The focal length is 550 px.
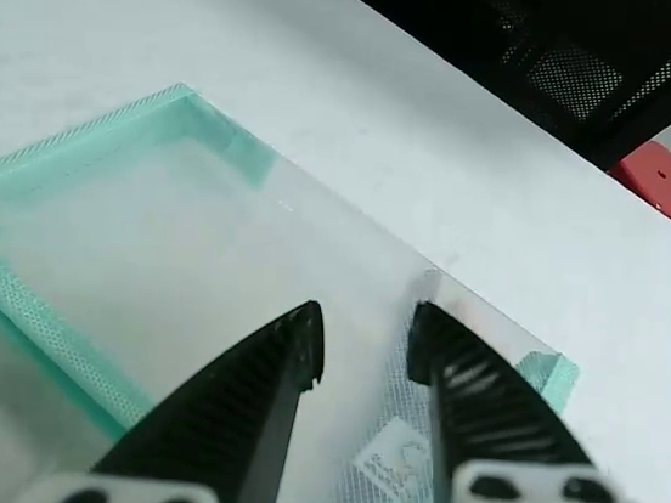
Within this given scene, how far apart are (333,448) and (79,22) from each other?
24.7 centimetres

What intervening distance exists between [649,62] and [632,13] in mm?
44

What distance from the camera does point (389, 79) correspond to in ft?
1.226

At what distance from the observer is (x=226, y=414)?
96 millimetres

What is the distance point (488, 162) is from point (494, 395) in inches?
11.32

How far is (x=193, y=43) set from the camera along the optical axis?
1.037 ft

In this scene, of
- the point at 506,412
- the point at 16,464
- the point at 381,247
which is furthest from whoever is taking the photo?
the point at 381,247

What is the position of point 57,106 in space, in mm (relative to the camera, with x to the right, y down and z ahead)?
(-124, -65, 254)

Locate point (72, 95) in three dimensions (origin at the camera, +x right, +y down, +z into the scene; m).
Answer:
(-0.121, -0.072, 0.260)

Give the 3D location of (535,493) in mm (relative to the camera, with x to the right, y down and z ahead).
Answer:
(28, 33, 75)

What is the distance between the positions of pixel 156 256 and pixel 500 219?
204 millimetres

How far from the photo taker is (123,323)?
0.677 feet

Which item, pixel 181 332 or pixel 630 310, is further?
pixel 630 310

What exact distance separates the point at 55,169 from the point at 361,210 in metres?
0.141

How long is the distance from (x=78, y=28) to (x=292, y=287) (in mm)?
177

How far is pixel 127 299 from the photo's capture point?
0.696ft

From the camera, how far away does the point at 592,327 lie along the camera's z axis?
1.009ft

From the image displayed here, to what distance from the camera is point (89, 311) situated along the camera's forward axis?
204mm

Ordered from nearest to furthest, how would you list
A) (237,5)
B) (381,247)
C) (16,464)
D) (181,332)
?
(16,464) → (181,332) → (381,247) → (237,5)

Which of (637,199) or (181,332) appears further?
(637,199)

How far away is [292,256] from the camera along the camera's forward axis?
0.254 metres

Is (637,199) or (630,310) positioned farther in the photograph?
(637,199)

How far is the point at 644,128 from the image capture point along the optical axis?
1.501 ft
